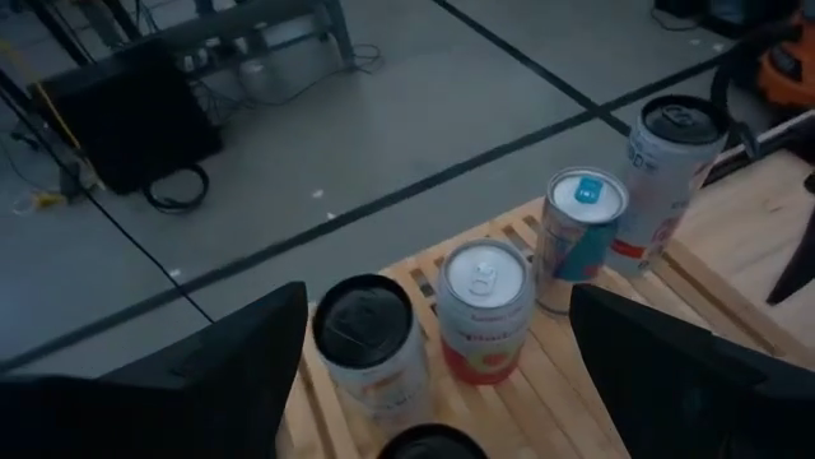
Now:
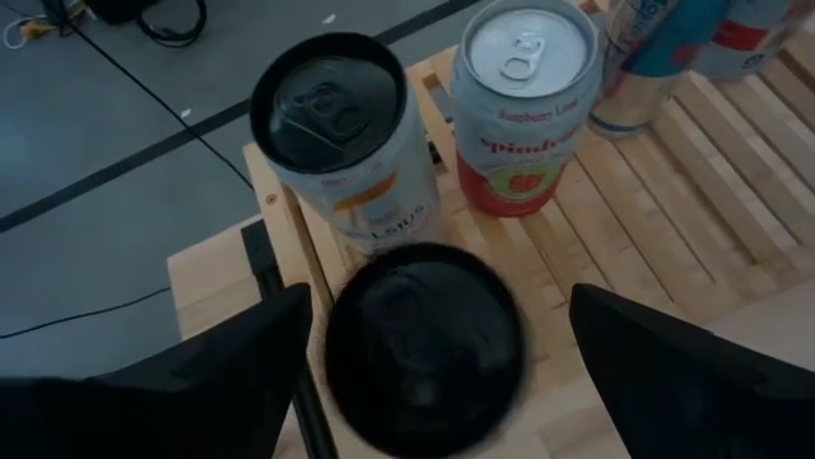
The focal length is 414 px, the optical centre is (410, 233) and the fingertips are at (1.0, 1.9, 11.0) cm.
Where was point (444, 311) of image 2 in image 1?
out of view
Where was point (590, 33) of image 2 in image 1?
[523, 263]
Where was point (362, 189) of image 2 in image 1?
[384, 377]
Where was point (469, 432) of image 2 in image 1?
out of view
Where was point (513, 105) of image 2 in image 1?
[480, 312]
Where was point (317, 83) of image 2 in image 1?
[356, 307]
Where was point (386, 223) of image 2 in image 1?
[397, 398]
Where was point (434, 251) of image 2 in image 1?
[436, 428]
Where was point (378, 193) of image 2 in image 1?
[394, 379]
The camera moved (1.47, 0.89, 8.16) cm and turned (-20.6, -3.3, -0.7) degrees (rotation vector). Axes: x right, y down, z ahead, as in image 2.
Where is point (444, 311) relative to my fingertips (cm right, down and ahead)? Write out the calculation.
In image 1: out of view, so can't triangulate
Depth by eye ≈ 10.1 cm
Right of the camera = (x − centre x) × depth ÷ focal length = (444 − 410) × 10.1 ÷ 414 = 0.8 cm
Down from the camera = (y − centre y) × depth ÷ focal length = (311 − 233) × 10.1 ÷ 414 = 1.9 cm
Offset = (right, down, depth) − fingertips = (0.8, 1.9, 10.1) − (1.0, 1.9, 11.0) = (-0.2, 0.0, -0.9) cm
Between the fingers? yes
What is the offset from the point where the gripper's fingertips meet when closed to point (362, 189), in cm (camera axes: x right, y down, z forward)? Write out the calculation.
In image 1: (384, 377)
Lens distortion: small
With the camera's turn undone = (384, 377) rotated by (20.6, 3.3, 0.7) degrees = (408, 222)
Shift in x = 408 − 362 = 46 px
Pixels from centre = 408 − 410 = -2 px
Depth = (focal length × move right − pixels from centre × move ahead) ÷ shift = (414 × 1.47 − (-2) × 8.16) ÷ 46 = (608.58 − (-16.32)) ÷ 46 = 624.9 ÷ 46 = 13.6 cm
Right of the camera = (x − centre x) × depth ÷ focal length = (362 − 410) × 13.6 ÷ 414 = -1.6 cm
Down from the camera = (y − centre y) × depth ÷ focal length = (189 − 233) × 13.6 ÷ 414 = -1.4 cm
Offset = (right, down, depth) − fingertips = (-1.6, -1.4, 13.6) − (1.0, 1.9, 11.0) = (-2.6, -3.3, 2.6) cm
Between the fingers? no
